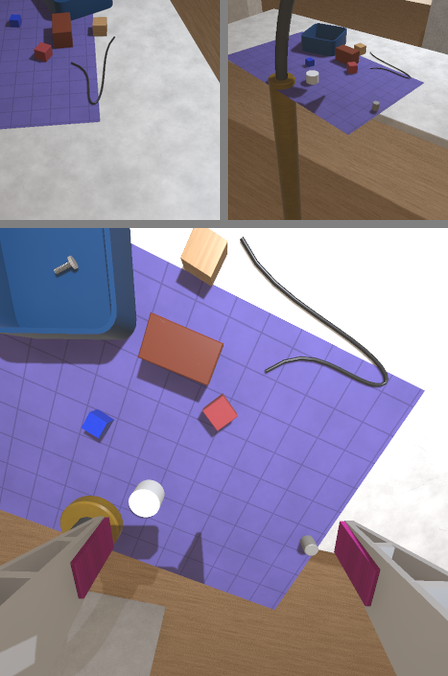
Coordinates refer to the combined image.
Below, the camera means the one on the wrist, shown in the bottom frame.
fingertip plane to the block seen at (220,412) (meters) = 0.242
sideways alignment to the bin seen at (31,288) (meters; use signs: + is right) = -0.227
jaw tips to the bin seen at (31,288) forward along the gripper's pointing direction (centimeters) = 27.2
